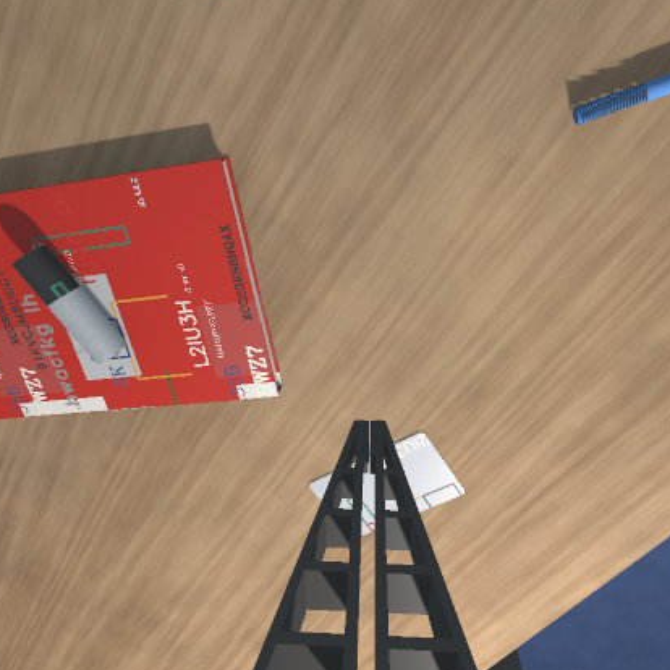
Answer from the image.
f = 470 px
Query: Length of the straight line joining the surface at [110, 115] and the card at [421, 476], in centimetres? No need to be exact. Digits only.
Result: 27
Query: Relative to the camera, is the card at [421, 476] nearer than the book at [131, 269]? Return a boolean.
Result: False
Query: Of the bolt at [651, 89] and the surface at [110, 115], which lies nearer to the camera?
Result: bolt at [651, 89]
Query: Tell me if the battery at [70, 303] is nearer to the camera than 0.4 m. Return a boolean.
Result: True
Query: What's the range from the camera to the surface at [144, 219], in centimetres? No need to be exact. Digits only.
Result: 24
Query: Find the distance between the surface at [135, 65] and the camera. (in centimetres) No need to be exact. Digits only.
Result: 22
